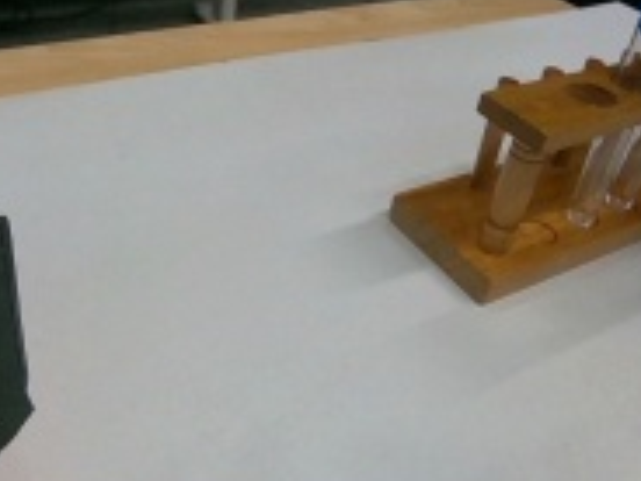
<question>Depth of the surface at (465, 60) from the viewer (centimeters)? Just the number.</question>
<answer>52.8</answer>
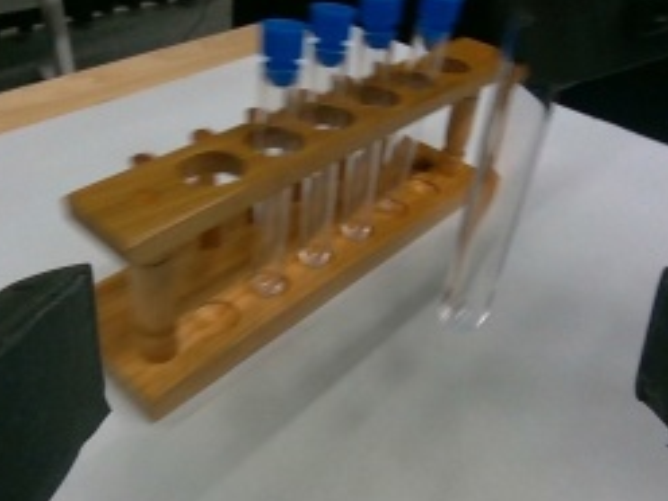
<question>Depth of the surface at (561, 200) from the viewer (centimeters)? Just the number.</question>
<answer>36.8</answer>
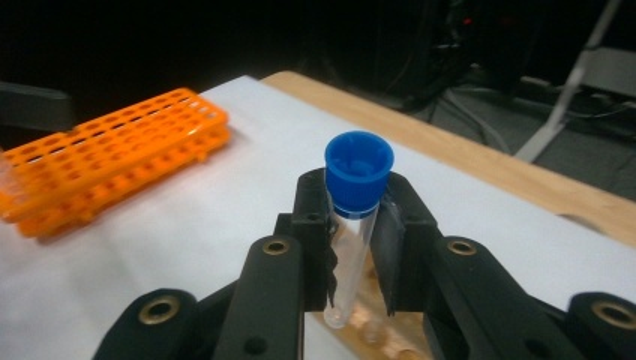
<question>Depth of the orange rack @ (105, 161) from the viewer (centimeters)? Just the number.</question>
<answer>34.5</answer>
